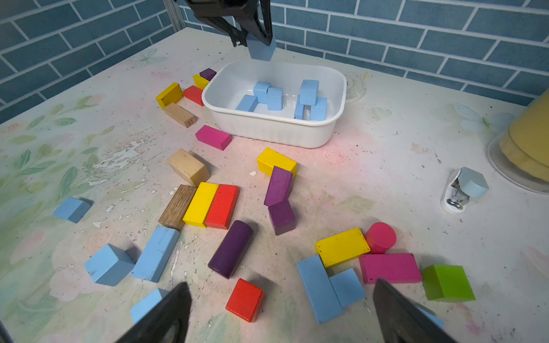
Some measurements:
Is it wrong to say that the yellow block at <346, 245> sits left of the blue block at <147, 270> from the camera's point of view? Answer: yes
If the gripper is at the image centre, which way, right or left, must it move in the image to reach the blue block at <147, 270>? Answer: left
